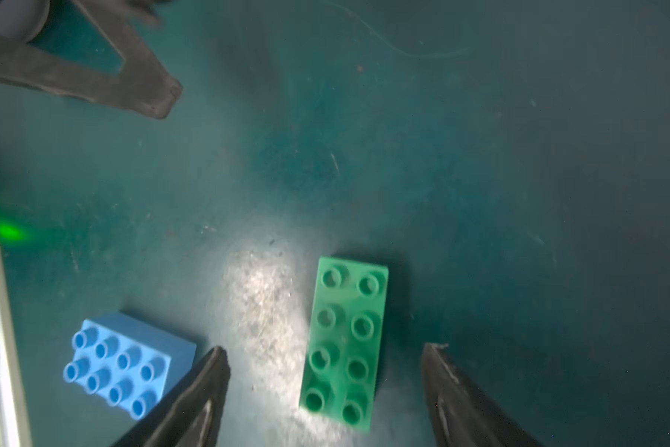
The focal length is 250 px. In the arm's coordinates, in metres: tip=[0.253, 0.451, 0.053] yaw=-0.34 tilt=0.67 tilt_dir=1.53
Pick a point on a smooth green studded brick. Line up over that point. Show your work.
Smooth green studded brick: at (345, 348)
Where the gripper would land: (333, 352)
Gap right in the picture ≈ 0.005 m
Gap up in the picture ≈ 0.002 m
Picture right, in the arm's axes = (cos(yaw), sin(yaw)) = (cos(-0.34), sin(-0.34)) = (0.943, -0.333)
Picture up, in the arm's axes = (-sin(yaw), cos(yaw)) = (0.333, 0.943)
Move = gap right × picture right + gap up × picture up = 0.005 × (0.943, -0.333) + 0.002 × (0.333, 0.943) = (0.005, 0.000) m
New position = tip + move = (0.253, 0.451) + (0.005, 0.000) = (0.258, 0.451) m
Distance to move = √(0.005² + 0.000²) = 0.005 m
Lined up before moving (within 0.02 m)? 0.005 < 0.02, so yes
